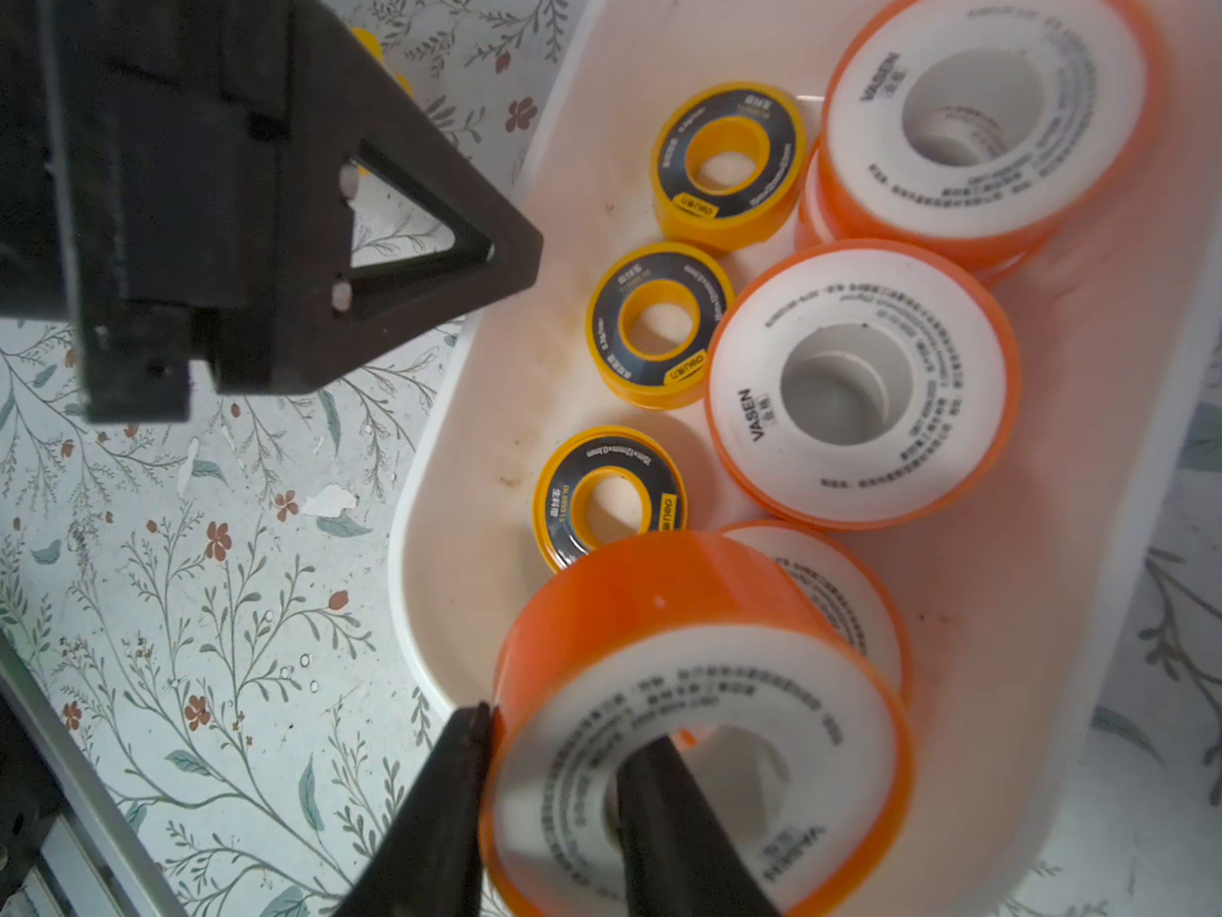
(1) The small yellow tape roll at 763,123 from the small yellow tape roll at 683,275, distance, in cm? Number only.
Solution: 5.9
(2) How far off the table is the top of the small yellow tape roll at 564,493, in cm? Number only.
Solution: 2.3
